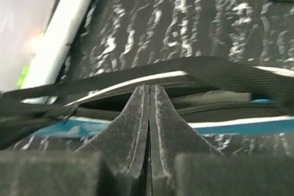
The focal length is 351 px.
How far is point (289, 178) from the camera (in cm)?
3.3
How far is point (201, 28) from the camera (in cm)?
67.1
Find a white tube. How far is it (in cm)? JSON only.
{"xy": [65, 23], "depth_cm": 81.0}
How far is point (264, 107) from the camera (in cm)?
19.9
